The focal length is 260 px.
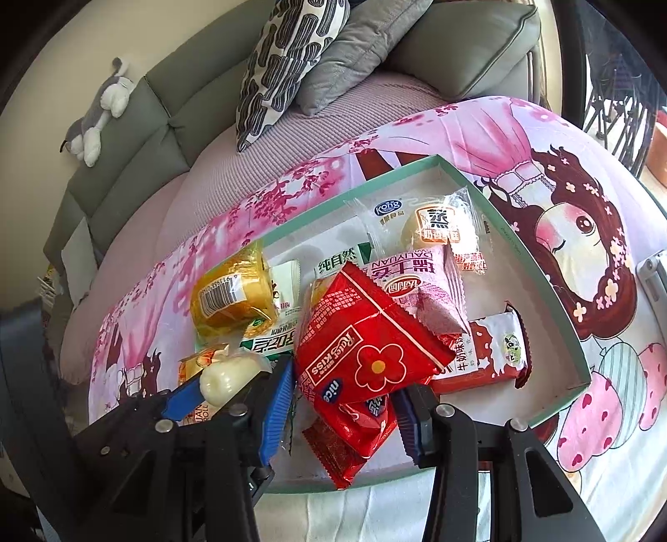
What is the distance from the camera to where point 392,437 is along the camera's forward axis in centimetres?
15.0

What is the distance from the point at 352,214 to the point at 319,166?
4.61 inches

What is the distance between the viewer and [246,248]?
0.203m

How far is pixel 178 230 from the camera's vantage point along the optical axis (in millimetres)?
456

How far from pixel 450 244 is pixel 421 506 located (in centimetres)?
17.5

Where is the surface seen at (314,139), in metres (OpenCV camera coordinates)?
(-0.039, -0.257, 0.368)

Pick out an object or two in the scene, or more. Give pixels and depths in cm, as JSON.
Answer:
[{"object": "pink packet", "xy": [421, 284], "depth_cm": 11.6}, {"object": "red rice-cracker packet", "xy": [362, 355], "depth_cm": 9.3}]

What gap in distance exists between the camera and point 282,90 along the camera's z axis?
1.146ft

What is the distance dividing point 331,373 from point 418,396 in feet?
0.115

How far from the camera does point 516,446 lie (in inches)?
2.10

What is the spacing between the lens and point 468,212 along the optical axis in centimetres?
15.6

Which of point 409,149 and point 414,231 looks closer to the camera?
point 414,231

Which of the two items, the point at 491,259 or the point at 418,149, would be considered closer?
the point at 491,259

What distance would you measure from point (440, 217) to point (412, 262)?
1.87 inches

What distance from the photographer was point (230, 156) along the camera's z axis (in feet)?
1.522

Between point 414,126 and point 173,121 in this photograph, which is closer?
point 414,126

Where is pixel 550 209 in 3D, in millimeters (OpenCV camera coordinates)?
(190, -76, 162)

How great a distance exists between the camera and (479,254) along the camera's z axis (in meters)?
0.153
